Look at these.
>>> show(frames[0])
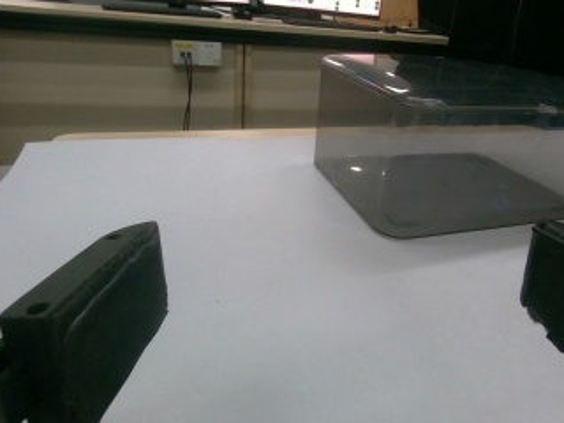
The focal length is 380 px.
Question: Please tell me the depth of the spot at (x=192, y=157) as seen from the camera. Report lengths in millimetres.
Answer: 382

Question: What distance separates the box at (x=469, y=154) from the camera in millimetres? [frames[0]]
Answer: 250

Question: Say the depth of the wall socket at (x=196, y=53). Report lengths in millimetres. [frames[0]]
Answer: 1359

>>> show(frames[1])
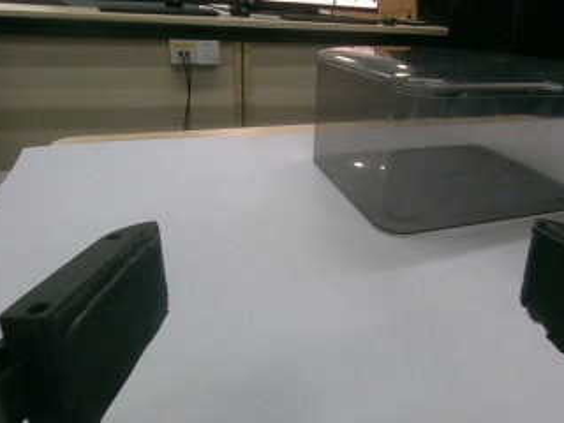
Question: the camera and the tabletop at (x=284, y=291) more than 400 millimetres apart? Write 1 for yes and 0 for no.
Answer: 0

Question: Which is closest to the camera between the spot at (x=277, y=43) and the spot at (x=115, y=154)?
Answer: spot at (x=115, y=154)

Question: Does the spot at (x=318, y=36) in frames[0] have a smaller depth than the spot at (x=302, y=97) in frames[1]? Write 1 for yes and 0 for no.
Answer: 1

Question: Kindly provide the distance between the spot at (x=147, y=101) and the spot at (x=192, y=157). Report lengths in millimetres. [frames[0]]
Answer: 1158

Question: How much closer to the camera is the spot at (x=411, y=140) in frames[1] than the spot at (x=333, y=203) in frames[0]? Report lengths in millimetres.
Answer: 83

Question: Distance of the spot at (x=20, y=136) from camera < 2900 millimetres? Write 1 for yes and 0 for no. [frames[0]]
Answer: 1

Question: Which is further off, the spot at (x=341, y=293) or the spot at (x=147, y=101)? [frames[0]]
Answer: spot at (x=147, y=101)

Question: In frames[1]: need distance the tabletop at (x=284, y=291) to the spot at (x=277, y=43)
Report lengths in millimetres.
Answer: 1435

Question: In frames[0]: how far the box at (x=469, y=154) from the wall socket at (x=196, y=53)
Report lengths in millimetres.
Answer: 1294

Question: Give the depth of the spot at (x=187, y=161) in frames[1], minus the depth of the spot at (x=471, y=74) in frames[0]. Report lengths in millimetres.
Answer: 62

